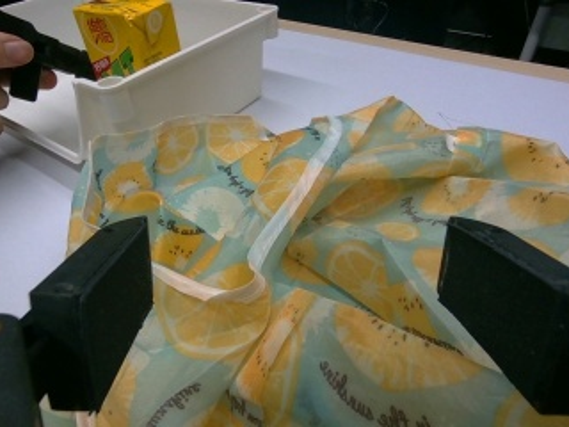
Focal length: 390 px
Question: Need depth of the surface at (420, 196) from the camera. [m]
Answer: 0.220 m or so.

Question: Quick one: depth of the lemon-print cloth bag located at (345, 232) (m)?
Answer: It's roughly 0.189 m from the lens.

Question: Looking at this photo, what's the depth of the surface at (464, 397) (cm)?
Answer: 10.2 cm, roughly.

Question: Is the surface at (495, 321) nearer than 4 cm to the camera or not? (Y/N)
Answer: N.

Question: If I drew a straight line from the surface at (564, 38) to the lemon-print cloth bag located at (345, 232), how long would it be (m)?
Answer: Best guess: 1.593 m.

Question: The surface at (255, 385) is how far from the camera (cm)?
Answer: The depth is 13.2 cm.

